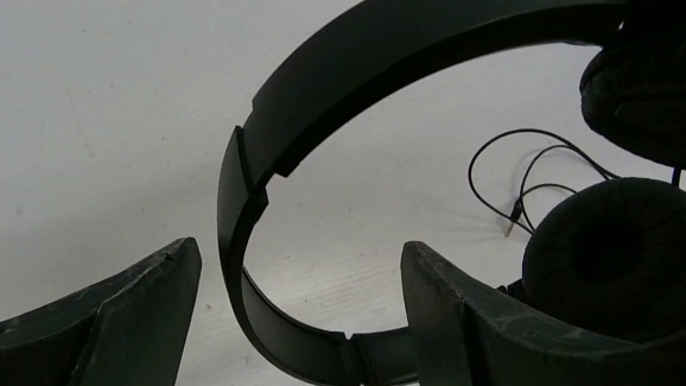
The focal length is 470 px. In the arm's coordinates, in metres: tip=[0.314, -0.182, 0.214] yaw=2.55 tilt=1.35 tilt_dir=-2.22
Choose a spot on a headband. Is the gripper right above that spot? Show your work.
Headband: pixel (300, 348)
Where the gripper would land: (298, 250)
Gap right in the picture ≈ 0.011 m
Gap up in the picture ≈ -0.023 m
Picture right, in the arm's axes = (cos(yaw), sin(yaw)) = (cos(2.55), sin(2.55)) = (-0.830, 0.558)
Picture up, in the arm's axes = (-sin(yaw), cos(yaw)) = (-0.558, -0.830)
Move = gap right * picture right + gap up * picture up = 0.011 * (-0.830, 0.558) + (-0.023) * (-0.558, -0.830) = (0.004, 0.025) m
Goal = tip + move = (0.314, -0.182) + (0.004, 0.025) = (0.318, -0.157) m
Length of the move = sqrt(0.004^2 + 0.025^2) = 0.025 m
Lined up (within 0.02 m)? 0.025 >= 0.02, so no
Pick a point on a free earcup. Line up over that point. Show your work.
Free earcup: pixel (615, 259)
Where the gripper would land: (298, 250)
Gap right in the picture ≈ 0.120 m
Gap up in the picture ≈ 0.006 m
Picture right, in the arm's axes = (cos(yaw), sin(yaw)) = (cos(2.55), sin(2.55)) = (-0.830, 0.558)
Picture up, in the arm's axes = (-sin(yaw), cos(yaw)) = (-0.558, -0.830)
Move = gap right * picture right + gap up * picture up = 0.120 * (-0.830, 0.558) + 0.006 * (-0.558, -0.830) = (-0.103, 0.062) m
Goal = tip + move = (0.314, -0.182) + (-0.103, 0.062) = (0.211, -0.120) m
Length of the move = sqrt((-0.103)^2 + 0.062^2) = 0.120 m
Lined up before moving (within 0.02 m)? 0.120 >= 0.02, so no
